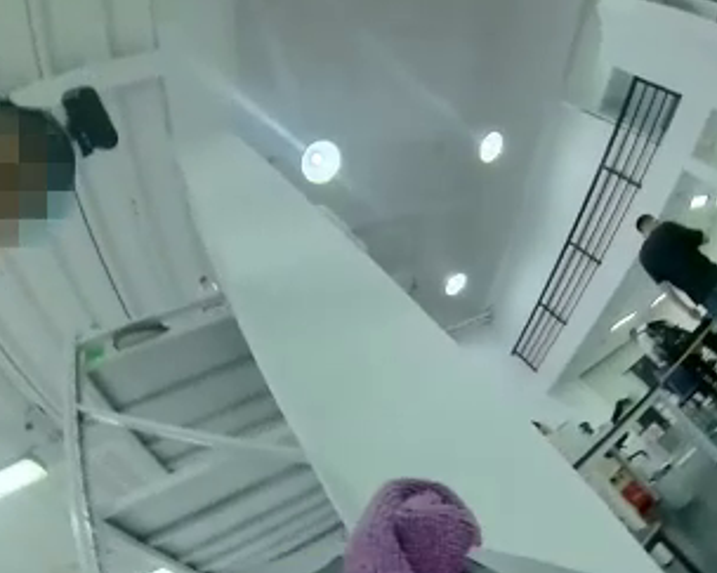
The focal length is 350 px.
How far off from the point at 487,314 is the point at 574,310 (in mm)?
2495

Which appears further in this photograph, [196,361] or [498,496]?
[196,361]

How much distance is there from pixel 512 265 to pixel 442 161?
2787mm

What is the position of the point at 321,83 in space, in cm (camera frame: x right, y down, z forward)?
(-50.5, -260.5, 450.9)

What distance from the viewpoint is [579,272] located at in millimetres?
5666

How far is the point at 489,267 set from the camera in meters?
7.33

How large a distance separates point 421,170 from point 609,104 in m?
3.37

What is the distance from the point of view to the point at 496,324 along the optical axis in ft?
25.94

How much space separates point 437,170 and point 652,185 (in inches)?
128.94

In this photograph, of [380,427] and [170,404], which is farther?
[170,404]

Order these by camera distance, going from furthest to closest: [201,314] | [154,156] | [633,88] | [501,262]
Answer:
[501,262] > [633,88] > [154,156] > [201,314]

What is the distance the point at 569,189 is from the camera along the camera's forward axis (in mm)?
5590

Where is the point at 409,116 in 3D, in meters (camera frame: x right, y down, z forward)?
(0.683, -2.506, 5.160)

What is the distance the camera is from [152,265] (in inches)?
71.44

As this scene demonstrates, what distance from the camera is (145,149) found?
1.52 m

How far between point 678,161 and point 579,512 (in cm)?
570.6

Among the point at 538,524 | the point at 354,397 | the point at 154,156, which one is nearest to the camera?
the point at 538,524

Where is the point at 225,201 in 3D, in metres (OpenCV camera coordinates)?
(-0.329, -0.216, 0.894)

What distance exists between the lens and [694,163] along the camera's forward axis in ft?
11.75

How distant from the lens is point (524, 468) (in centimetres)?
35.8

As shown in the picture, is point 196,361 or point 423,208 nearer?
point 196,361

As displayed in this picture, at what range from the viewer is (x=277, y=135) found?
461.7 centimetres

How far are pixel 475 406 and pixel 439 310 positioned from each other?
723.5 centimetres
